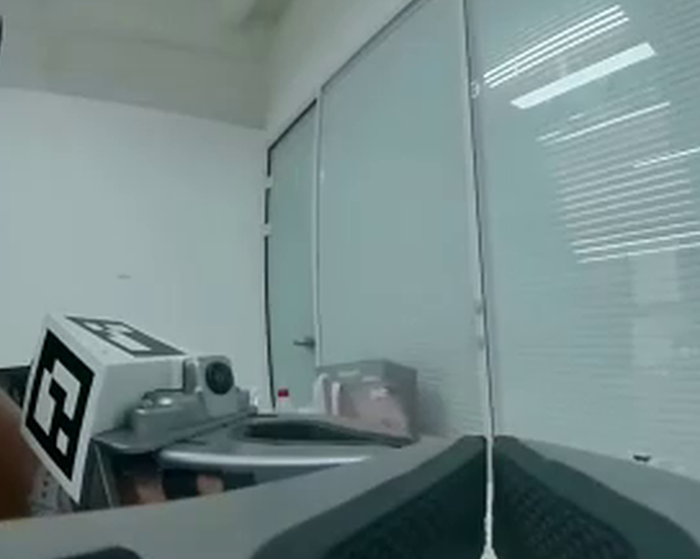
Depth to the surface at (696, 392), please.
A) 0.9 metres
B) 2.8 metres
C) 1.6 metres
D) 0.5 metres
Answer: D
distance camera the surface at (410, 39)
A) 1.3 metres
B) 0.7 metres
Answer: A
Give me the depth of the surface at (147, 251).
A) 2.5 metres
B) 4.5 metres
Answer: A
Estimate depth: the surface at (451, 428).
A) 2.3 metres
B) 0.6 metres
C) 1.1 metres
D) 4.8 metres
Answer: C
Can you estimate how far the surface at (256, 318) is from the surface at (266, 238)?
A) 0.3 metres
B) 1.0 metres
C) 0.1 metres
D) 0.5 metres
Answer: D
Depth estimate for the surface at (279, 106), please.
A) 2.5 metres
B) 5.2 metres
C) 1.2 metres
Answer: A
